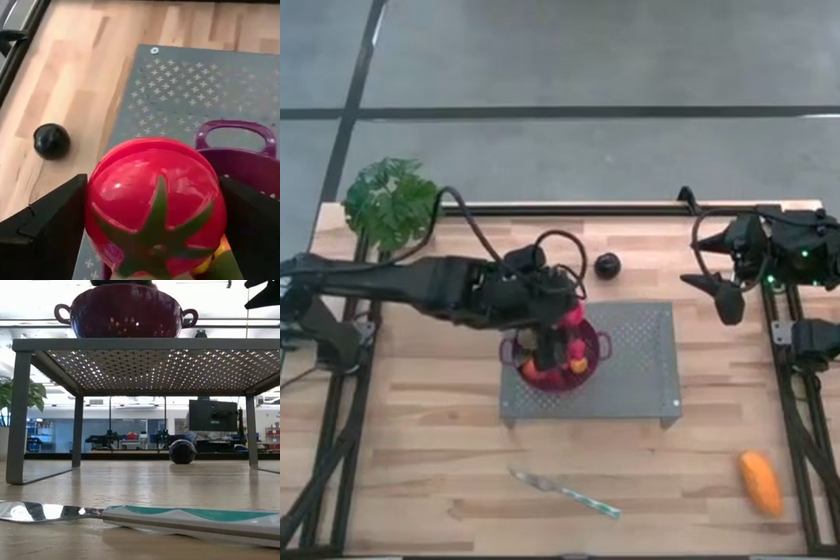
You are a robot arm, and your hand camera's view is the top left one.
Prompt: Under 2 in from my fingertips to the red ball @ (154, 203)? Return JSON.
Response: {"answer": true}

